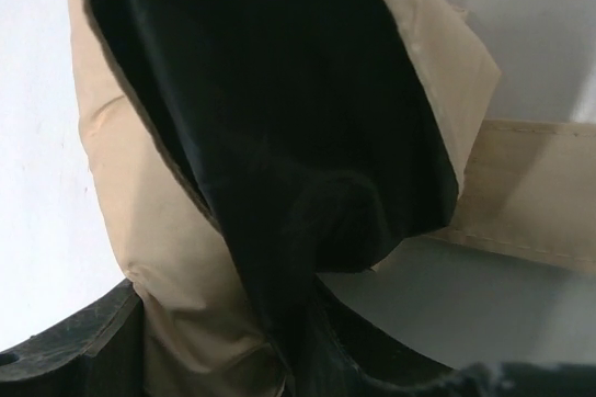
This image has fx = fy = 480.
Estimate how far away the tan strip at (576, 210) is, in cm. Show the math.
Actual size ≈ 3.1 cm
Edges: (566, 268), (591, 125)
Size in pixels = √((591 − 566)² + (268 − 125)²) = 145 px
Depth = focal length × actual size / size in pixels = 480 × 3.1 / 145 = 10.3 cm
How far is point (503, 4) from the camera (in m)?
0.11
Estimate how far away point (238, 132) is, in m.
0.08
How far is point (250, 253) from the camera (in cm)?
9.4
